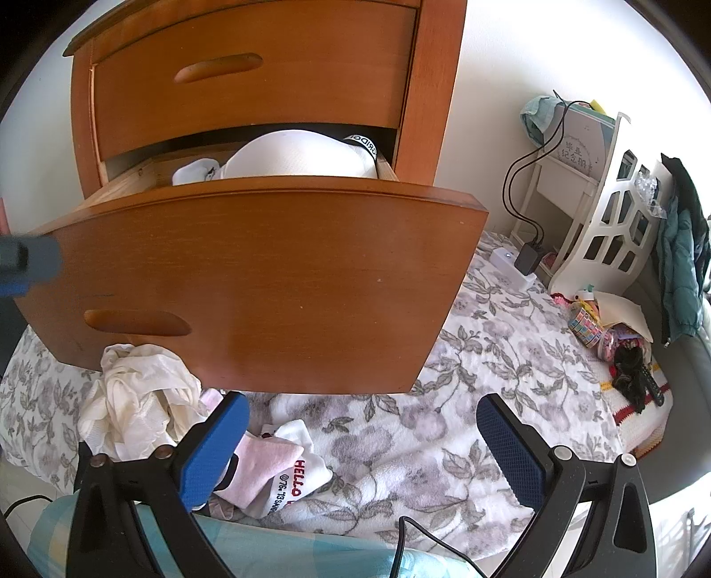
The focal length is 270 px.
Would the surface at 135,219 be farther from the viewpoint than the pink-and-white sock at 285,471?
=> No
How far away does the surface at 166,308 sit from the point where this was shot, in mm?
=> Looks like 119 mm.
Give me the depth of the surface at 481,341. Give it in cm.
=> That's 39.5 cm.
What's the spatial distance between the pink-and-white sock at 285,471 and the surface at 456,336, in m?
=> roughly 0.305 m
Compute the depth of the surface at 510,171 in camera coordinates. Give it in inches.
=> The camera is 22.2 in from the surface at 510,171.
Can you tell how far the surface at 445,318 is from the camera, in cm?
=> 13.8 cm.
